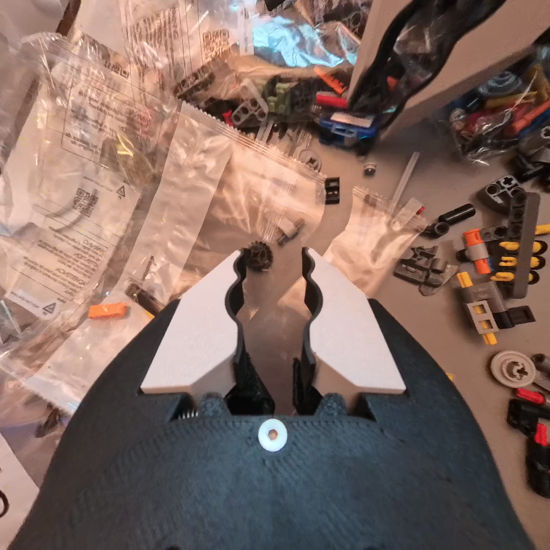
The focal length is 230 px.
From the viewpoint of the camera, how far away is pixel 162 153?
16.0 centimetres

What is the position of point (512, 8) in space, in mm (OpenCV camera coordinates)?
(85, -96, 83)

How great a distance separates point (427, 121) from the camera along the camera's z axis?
5.76 inches

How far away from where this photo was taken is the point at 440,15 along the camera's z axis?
0.440ft

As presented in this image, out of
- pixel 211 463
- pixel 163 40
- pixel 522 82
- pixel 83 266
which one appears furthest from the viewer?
pixel 83 266

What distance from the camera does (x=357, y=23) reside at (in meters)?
0.14

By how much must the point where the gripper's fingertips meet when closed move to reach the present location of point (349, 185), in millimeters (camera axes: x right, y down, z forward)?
(50, -44, 3)

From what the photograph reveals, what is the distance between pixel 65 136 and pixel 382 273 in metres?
0.26

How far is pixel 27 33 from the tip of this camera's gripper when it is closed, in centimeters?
37.4

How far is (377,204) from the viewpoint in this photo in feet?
0.48

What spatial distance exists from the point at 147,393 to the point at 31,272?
7.13 inches

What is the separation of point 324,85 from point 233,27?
0.213 ft

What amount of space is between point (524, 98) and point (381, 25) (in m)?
0.09

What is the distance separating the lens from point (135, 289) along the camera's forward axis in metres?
0.17

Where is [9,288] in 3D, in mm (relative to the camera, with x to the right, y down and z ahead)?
(-188, 9, 164)

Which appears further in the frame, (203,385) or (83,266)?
(83,266)

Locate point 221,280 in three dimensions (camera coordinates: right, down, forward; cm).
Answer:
(-2.4, 0.3, 10.4)

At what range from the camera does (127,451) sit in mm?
47

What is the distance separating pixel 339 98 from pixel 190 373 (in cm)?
17.4

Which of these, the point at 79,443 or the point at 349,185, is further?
the point at 349,185

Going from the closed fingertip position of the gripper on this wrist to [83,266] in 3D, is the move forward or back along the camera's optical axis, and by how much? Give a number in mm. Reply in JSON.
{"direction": "forward", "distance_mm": 21}

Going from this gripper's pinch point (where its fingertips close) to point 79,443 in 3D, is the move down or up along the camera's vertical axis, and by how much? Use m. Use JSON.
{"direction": "down", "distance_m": 0.053}

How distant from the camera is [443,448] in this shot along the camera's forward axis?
51mm

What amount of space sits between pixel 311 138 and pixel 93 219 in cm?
17.2

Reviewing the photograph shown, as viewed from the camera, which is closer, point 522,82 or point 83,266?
point 522,82

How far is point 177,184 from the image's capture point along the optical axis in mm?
160

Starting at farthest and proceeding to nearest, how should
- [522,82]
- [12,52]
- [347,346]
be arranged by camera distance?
1. [12,52]
2. [522,82]
3. [347,346]
